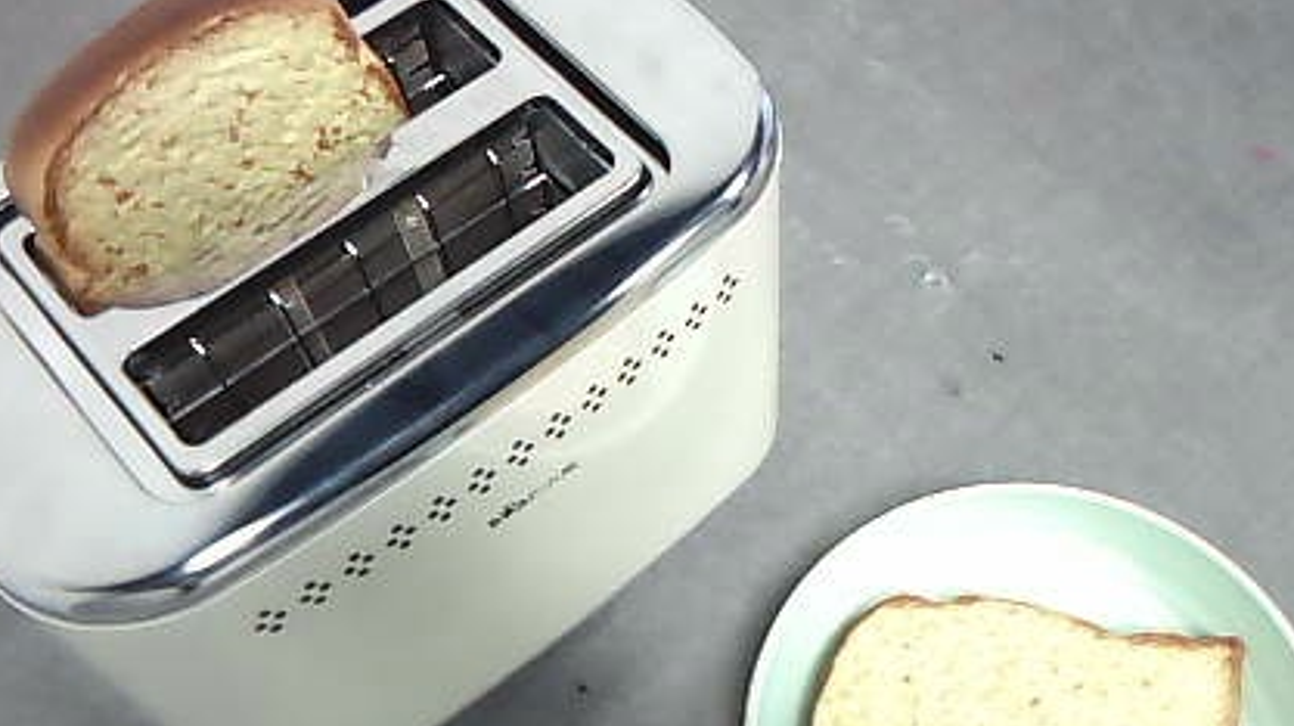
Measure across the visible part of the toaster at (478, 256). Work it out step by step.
True size ≈ 24.8 cm
Endpoints: (0, 598), (750, 62)
Size in the image = √((750 − 0)² + (598 − 62)²) = 922 px
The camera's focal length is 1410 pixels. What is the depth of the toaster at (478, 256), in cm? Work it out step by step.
Depth = focal length × true size ÷ size in the image = 1410 × 24.8 ÷ 922 = 37.9 cm
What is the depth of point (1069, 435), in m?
0.56
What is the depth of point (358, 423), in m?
0.36
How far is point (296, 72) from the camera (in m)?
0.39
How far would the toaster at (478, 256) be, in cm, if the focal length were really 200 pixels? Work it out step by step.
Depth = focal length × true size ÷ size in the image = 200 × 24.8 ÷ 922 = 5.4 cm
